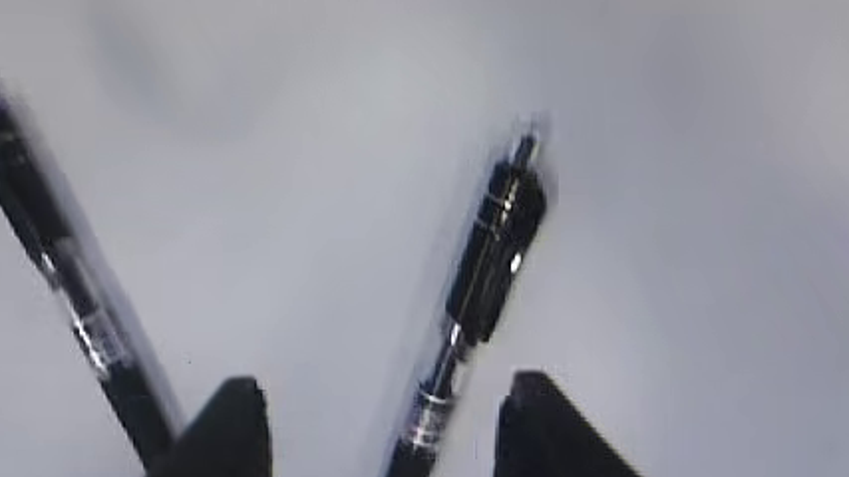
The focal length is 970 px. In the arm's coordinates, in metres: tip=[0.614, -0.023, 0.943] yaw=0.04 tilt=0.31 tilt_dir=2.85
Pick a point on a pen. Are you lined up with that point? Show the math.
Pen: at (511, 207)
Where the gripper would land: (523, 130)
Offset right in the picture ~ -0.001 m
Offset up in the picture ~ -0.017 m
Picture right, in the arm's axes = (cos(yaw), sin(yaw)) = (cos(0.04), sin(0.04)) = (0.999, 0.040)
Picture up, in the arm's axes = (-sin(yaw), cos(yaw)) = (-0.040, 0.999)
Move = offset right * picture right + offset up * picture up = -0.001 * (0.999, 0.040) + (-0.017) * (-0.040, 0.999) = (0.000, -0.017) m
Goal = tip + move = (0.614, -0.023) + (0.000, -0.017) = (0.614, -0.040) m
Length of the move = sqrt(0.000**2 + (-0.017)**2) = 0.017 m
Lined up (within 0.02 m)? 0.017 < 0.02, so yes
